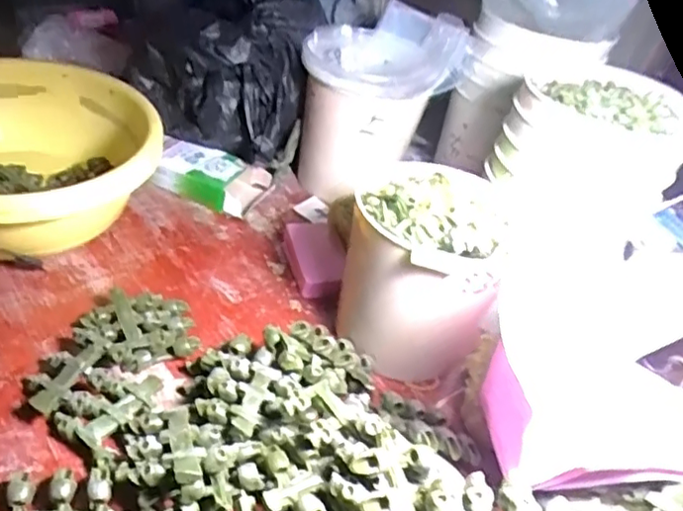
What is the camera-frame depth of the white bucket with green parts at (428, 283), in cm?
43.1
